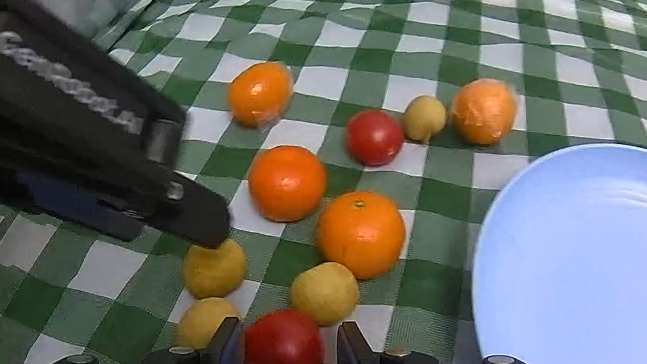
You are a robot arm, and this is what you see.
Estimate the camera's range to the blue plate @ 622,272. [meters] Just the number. 0.181
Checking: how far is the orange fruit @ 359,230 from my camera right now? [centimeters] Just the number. 19.4
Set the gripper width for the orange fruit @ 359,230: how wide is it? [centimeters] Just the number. 3.8
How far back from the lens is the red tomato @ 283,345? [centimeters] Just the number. 15.7
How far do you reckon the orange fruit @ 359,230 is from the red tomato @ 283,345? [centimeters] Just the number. 6.2
